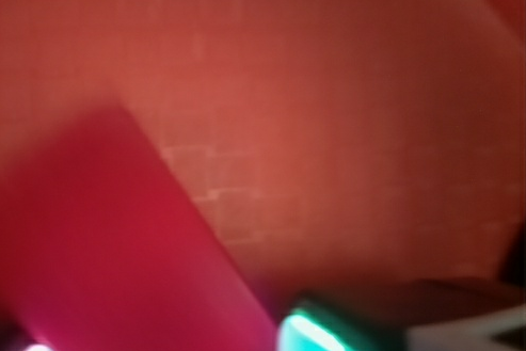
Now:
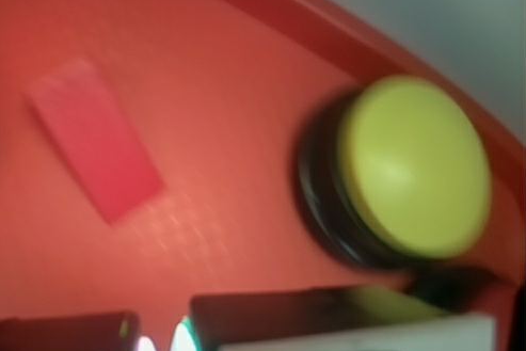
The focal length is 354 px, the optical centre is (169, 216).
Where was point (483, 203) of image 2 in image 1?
out of view
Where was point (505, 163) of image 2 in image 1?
out of view
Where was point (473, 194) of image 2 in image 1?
out of view
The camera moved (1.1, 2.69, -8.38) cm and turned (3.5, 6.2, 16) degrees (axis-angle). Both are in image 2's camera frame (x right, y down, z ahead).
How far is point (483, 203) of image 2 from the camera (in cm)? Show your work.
Match in image 1: out of view, so can't triangulate
Estimated depth: about 13.6 cm
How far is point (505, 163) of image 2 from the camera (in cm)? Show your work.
Match in image 1: out of view, so can't triangulate
Estimated depth: about 17.2 cm
